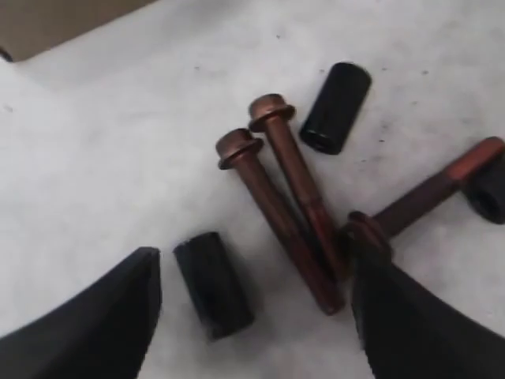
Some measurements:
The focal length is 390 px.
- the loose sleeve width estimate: 0.018 m
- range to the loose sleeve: 0.134 m
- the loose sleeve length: 0.035 m
